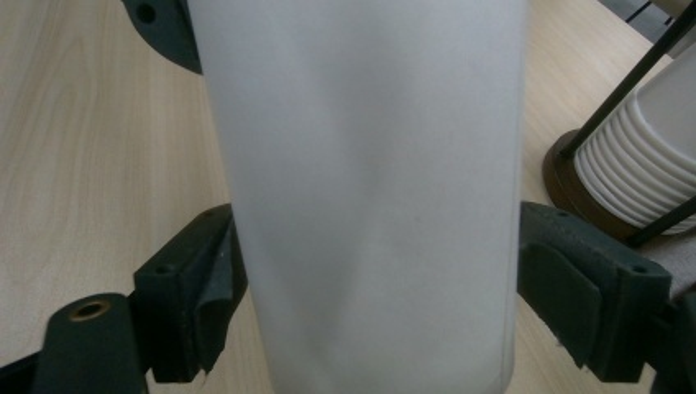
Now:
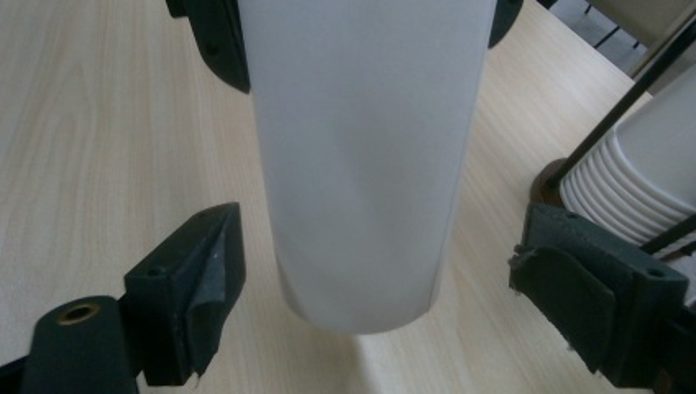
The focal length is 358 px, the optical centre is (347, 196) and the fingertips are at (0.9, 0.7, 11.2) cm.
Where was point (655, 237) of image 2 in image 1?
[676, 207]
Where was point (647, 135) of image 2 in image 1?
[668, 98]
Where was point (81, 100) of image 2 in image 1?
[81, 72]
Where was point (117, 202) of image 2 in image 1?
[113, 172]
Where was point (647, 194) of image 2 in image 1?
[669, 160]
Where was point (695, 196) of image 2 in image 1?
out of view
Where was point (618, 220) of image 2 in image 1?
[636, 191]
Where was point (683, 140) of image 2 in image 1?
out of view
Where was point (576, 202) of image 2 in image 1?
[592, 173]
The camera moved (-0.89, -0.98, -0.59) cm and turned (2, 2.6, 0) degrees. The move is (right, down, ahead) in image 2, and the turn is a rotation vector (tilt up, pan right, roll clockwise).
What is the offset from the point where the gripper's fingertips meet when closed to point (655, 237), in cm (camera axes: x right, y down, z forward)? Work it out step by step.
In image 1: (676, 207)
Lens distortion: small
Without the rotation = (676, 207) rotated by (-2, -2.6, 0) degrees = (648, 219)
Shift in y = 219 - 237 = -18 px
Pixels from centre = 219 - 196 = 23 px
Depth = (focal length × move down - pixels from centre × move ahead) / shift = (358 × (-0.98) - 23 × (-0.59)) / (-18) = (-350.84 - (-13.57)) / (-18) = -337.27 / (-18) = 18.7 cm
Right of the camera ≈ 16.3 cm
Down from the camera ≈ 2.1 cm
From the fingertips = (right, down, depth) - fingertips = (16.3, 2.1, 18.7) - (0.9, 0.7, 11.2) = (15.4, 1.4, 7.5) cm
Between the fingers? no
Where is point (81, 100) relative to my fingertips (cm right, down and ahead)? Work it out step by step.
In image 1: (81, 72)
Lens distortion: small
Without the rotation = (81, 72) rotated by (-2, -2.6, 0) degrees = (58, 82)
Shift in x = 58 - 81 = -23 px
Pixels from centre = 58 - 347 = -289 px
Depth = (focal length × move right - pixels from centre × move ahead) / shift = (358 × (-0.89) - (-289) × (-0.59)) / (-23) = (-318.62 - 170.51) / (-23) = -489.13 / (-23) = 21.3 cm
Right of the camera ≈ -16.0 cm
Down from the camera ≈ -5.8 cm
From the fingertips = (right, down, depth) - fingertips = (-16.0, -5.8, 21.3) - (0.9, 0.7, 11.2) = (-16.9, -6.5, 10.1) cm
Between the fingers? no
